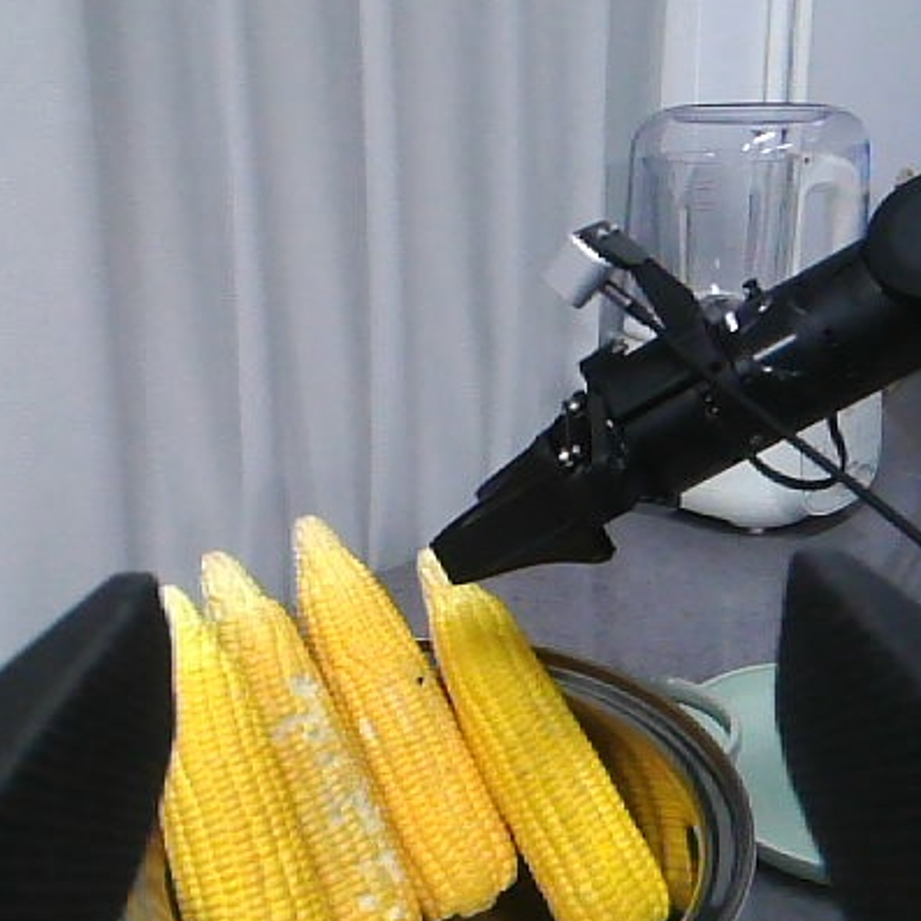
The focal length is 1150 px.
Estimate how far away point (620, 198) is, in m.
1.047
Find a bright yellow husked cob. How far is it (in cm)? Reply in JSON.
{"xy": [356, 852], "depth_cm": 44.9}
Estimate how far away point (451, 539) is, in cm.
47.5
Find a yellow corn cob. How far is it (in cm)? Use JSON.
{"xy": [376, 671], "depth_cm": 49.9}
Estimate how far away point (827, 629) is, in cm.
10.5
